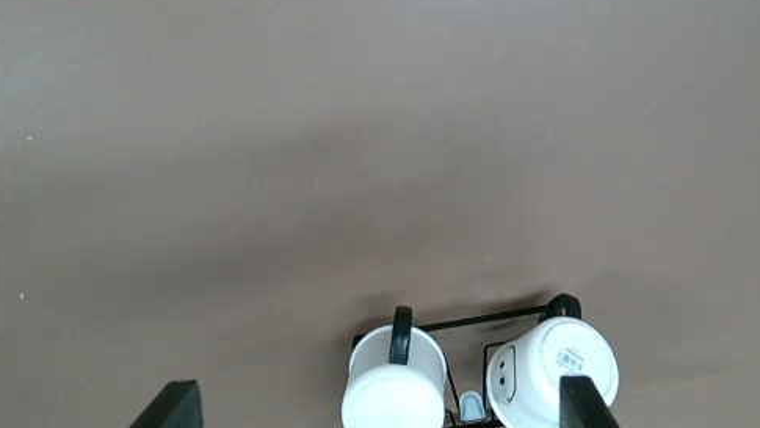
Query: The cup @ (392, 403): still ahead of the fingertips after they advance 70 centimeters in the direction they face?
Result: no
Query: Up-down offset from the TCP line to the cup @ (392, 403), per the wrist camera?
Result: Estimate: 17.4 centimeters down.
